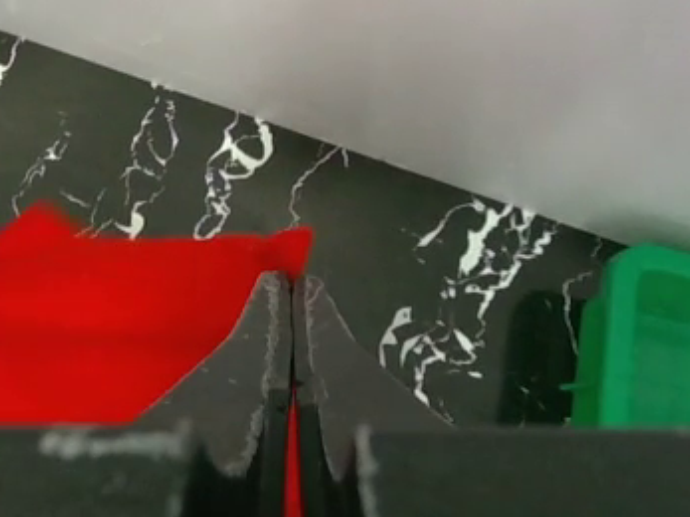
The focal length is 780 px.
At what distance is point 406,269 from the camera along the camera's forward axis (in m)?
0.40

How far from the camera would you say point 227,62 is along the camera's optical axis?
35.5cm

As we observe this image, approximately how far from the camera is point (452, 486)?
0.03m

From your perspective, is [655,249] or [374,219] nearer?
[655,249]

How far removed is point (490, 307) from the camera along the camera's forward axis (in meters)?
0.40

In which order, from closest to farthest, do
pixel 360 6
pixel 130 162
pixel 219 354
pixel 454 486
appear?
1. pixel 454 486
2. pixel 219 354
3. pixel 360 6
4. pixel 130 162

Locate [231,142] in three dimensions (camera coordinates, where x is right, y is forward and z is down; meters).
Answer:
(-0.059, 0.397, -0.060)

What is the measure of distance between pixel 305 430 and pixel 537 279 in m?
0.34

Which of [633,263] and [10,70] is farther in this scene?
[10,70]

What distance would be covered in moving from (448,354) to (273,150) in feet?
0.44

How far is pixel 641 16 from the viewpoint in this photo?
247 millimetres

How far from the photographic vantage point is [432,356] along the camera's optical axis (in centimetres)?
38.9

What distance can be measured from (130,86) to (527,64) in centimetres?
20.9

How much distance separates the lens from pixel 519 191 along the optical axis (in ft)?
1.31

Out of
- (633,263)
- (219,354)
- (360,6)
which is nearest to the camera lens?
(219,354)

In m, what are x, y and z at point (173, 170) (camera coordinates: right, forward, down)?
(-0.087, 0.388, -0.045)

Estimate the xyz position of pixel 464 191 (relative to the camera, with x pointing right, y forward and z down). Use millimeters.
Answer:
(62, 412, -35)

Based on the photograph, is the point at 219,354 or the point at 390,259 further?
the point at 390,259

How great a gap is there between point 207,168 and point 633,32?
0.706ft

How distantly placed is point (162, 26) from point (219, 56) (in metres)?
0.03

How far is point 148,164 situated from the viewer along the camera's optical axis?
38.6 centimetres

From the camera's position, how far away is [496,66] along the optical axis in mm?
298

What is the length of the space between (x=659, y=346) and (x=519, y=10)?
0.22 meters
